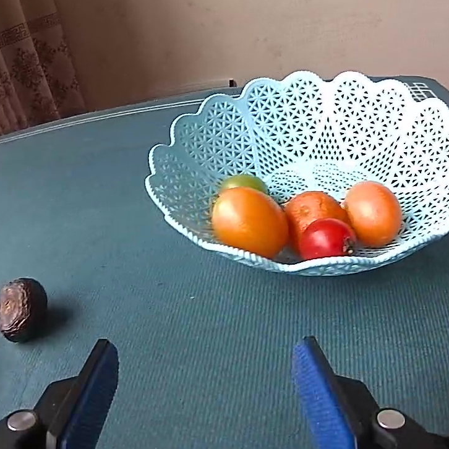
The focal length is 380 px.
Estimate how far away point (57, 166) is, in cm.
40.8
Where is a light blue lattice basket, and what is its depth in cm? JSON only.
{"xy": [303, 131], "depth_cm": 30.7}
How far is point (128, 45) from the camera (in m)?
1.285
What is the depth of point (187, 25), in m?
1.228
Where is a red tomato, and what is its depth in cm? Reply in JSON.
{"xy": [324, 237], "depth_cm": 18.6}
